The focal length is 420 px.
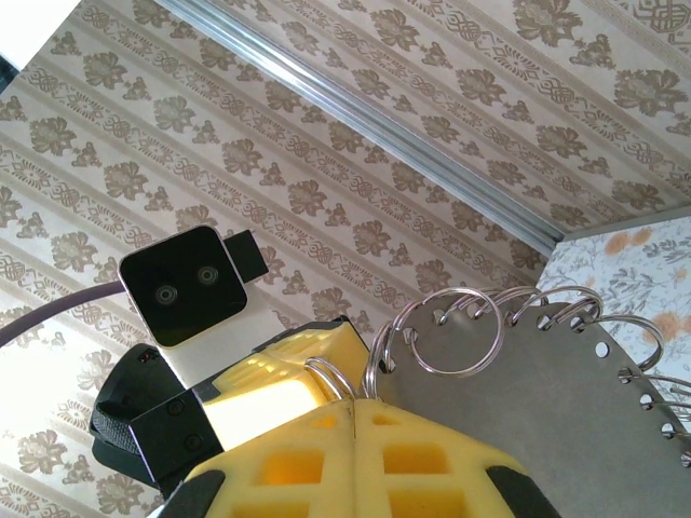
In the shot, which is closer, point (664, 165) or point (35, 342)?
point (664, 165)

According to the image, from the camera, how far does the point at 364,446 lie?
70mm

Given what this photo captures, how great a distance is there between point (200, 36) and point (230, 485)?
0.845 meters

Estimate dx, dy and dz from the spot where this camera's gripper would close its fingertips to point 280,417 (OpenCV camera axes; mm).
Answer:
(-18, 4, 13)

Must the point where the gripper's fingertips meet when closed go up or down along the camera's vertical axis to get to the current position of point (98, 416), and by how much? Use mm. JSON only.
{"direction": "down", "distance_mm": 46}

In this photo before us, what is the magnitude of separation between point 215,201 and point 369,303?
323 millimetres

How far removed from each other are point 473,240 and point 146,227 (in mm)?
582

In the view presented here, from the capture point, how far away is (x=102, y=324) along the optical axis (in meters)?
0.676

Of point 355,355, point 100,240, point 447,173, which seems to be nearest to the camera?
point 355,355

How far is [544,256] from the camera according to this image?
2.678 ft

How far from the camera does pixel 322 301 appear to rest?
74.0 centimetres

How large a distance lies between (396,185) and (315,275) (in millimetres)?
225

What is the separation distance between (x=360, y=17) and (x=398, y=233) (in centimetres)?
35.7

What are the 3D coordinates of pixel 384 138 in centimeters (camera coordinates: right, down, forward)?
(6.6, -21.8, 76.6)

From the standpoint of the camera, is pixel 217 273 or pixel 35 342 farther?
pixel 35 342

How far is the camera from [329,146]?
76.8 cm

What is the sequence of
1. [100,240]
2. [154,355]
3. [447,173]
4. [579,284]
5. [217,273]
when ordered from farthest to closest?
[447,173]
[100,240]
[579,284]
[154,355]
[217,273]

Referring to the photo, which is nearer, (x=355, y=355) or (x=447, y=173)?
(x=355, y=355)

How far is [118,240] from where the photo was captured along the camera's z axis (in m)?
0.692

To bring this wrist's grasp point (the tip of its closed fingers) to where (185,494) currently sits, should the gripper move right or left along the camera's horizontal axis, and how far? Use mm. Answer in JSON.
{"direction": "left", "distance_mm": 24}

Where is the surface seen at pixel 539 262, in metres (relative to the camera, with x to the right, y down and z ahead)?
(0.370, 0.008, 0.815)

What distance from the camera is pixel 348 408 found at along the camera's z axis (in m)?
0.084

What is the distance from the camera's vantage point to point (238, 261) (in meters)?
0.187

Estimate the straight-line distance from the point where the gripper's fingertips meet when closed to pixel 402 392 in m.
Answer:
0.045

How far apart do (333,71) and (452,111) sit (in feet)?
0.725

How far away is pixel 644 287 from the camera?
51.1 cm

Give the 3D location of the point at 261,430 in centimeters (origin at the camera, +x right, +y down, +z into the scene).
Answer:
(-2.2, 4.4, 10.9)
